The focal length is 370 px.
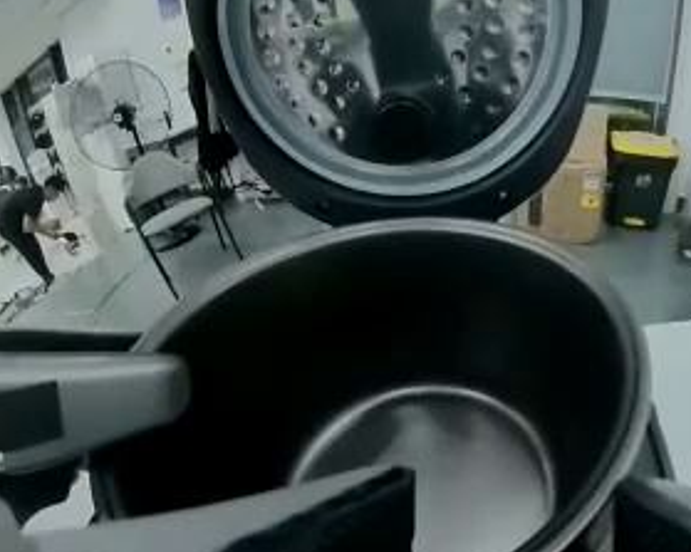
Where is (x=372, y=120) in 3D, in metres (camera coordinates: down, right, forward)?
(-0.108, 0.014, 0.259)

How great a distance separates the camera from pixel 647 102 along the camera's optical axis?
6.121ft

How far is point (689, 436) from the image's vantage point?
0.23m

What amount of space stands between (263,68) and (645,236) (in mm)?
2301

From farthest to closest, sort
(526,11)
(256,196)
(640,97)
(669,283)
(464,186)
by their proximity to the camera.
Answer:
1. (256,196)
2. (640,97)
3. (669,283)
4. (464,186)
5. (526,11)

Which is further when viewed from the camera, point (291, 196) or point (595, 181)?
point (595, 181)

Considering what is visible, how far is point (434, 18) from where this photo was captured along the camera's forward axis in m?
0.21

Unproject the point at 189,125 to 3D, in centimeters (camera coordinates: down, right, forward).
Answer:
(-132.8, -147.3, 351.9)

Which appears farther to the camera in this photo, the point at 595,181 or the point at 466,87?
the point at 595,181

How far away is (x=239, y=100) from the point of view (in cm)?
27.0

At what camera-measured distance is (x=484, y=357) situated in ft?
0.59

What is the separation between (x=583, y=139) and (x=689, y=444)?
207.0cm

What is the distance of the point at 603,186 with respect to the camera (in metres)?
1.57

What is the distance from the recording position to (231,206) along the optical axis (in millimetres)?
3613

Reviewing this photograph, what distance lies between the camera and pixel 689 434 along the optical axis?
23.2 cm

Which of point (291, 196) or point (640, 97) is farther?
point (640, 97)

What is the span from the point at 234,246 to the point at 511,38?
8.326 feet

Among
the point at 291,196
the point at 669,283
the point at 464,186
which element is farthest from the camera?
the point at 669,283

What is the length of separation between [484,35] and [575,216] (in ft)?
6.28

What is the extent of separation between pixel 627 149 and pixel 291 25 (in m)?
2.13

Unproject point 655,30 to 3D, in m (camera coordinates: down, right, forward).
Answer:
(-1.679, 1.777, 1.598)

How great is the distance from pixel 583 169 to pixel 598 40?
180.2 cm

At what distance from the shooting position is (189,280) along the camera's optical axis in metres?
2.61
